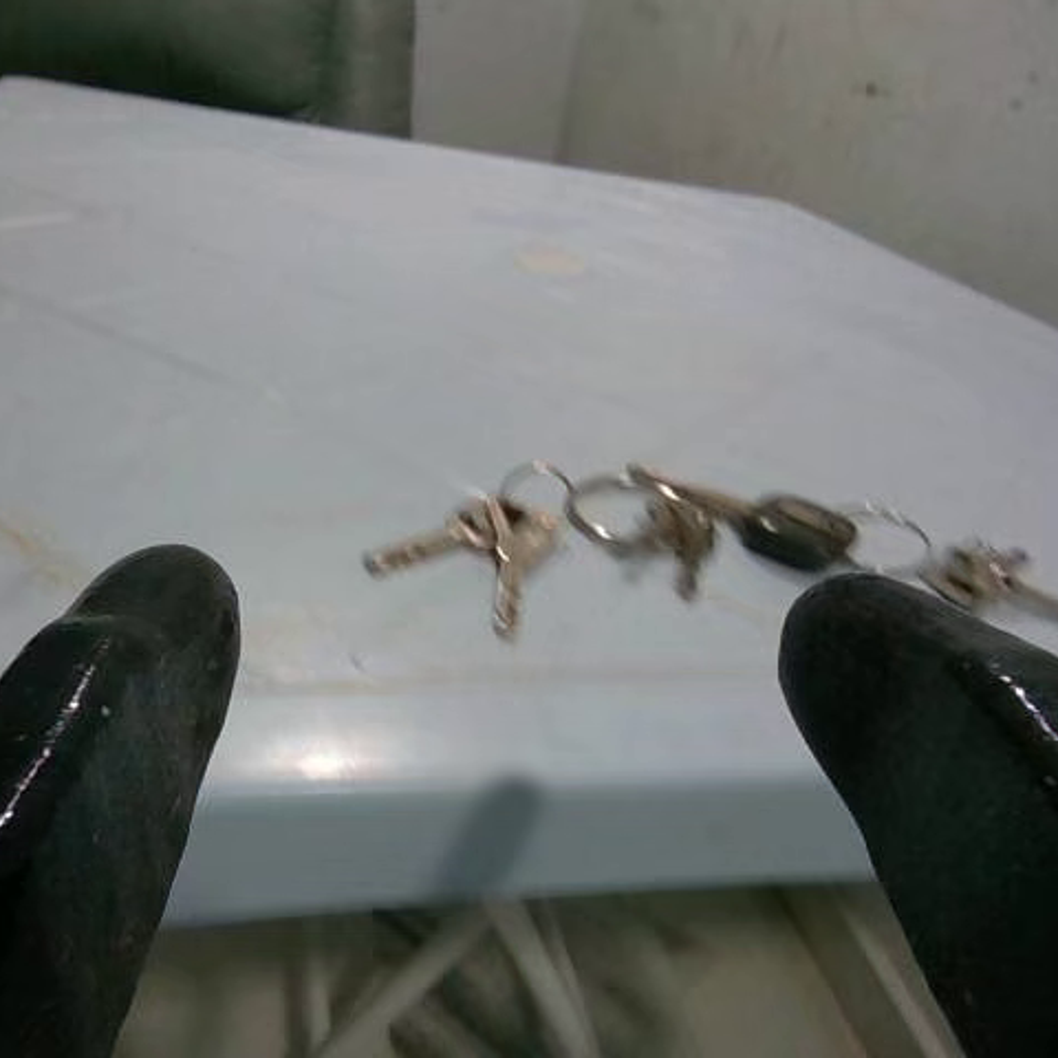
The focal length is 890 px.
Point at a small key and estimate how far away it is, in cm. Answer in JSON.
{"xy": [787, 530], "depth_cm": 27.9}
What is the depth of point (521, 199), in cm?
72.4
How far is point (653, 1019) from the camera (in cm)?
90.2
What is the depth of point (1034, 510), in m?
0.346
